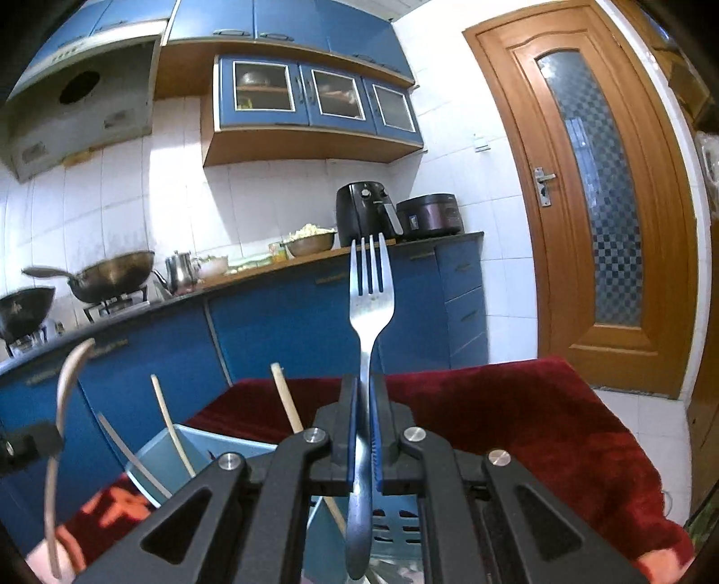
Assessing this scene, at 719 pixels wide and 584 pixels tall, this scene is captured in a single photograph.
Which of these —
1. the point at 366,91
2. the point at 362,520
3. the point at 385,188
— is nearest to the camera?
the point at 362,520

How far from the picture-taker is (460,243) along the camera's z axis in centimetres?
116.8

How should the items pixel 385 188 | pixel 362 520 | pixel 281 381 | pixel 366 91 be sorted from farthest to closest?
pixel 385 188, pixel 366 91, pixel 281 381, pixel 362 520

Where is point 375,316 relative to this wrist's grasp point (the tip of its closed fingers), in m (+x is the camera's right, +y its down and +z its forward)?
(0.007, -0.034, 0.016)

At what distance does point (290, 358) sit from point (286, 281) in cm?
19.7

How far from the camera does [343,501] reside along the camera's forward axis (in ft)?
0.397

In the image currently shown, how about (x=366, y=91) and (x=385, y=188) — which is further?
(x=385, y=188)

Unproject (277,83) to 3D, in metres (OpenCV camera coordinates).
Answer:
(-0.331, -0.906, 0.773)

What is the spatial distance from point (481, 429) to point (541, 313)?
45.20 inches

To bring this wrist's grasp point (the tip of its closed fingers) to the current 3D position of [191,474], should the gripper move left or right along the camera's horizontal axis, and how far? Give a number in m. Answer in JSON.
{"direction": "left", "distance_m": 0.121}

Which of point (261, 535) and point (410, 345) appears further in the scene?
point (410, 345)

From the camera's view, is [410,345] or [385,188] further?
[385,188]

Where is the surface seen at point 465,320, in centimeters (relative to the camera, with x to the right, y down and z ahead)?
(49.0, 3.8, 122.0)

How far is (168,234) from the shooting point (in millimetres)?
861

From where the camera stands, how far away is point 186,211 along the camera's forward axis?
0.895 meters

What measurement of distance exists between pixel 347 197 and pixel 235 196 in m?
0.484

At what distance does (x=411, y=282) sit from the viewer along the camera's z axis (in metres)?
0.965

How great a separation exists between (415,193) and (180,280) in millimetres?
1289

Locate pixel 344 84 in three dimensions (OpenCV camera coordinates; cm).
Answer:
(-7.5, -105.9, 96.0)

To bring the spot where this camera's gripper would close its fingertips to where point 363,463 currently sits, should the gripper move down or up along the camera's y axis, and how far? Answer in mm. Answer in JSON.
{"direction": "down", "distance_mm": 19}

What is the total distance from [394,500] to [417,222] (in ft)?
4.064

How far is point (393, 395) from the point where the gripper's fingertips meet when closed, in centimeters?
24.2

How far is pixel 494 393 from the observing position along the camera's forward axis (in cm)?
29.4

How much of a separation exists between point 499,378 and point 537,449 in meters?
0.143

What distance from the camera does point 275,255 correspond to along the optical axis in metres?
1.068

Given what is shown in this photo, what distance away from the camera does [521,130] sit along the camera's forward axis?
890mm

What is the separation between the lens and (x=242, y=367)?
2.014 ft
